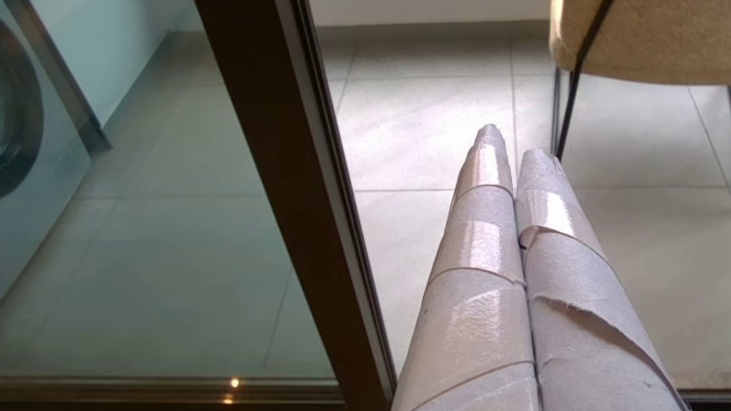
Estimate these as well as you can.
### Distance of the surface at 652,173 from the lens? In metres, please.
1.61 m.

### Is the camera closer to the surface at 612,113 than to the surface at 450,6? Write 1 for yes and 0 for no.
1

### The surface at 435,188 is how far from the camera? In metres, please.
1.73 m.

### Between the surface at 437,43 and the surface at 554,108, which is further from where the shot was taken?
The surface at 437,43.

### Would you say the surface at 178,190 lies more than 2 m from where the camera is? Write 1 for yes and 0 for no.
0

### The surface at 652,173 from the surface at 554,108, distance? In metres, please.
0.39 m.

